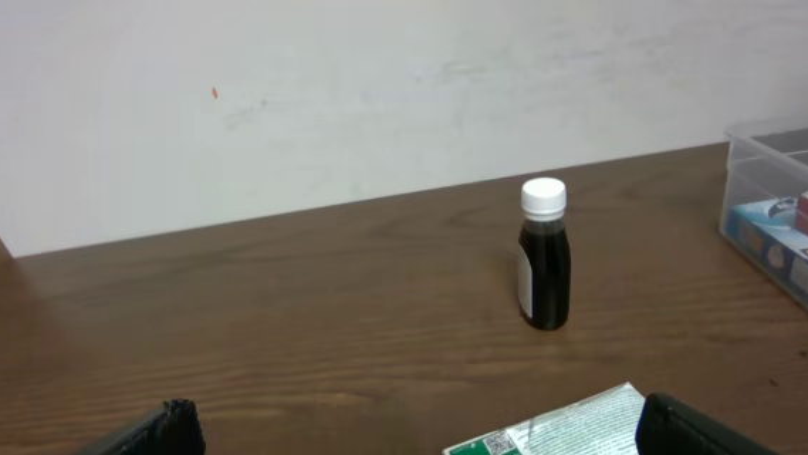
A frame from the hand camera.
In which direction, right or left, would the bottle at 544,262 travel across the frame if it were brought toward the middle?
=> Left.
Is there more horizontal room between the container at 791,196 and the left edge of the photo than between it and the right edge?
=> Yes.
